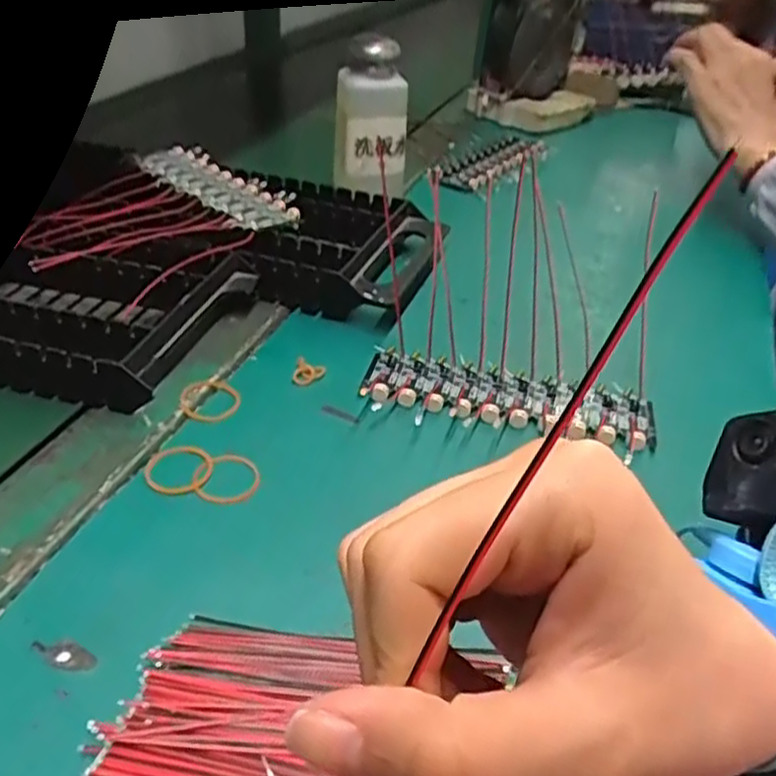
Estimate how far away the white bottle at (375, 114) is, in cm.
58.3
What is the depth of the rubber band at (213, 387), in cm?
39.7
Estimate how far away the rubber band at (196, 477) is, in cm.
35.3
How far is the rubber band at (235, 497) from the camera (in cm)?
35.0
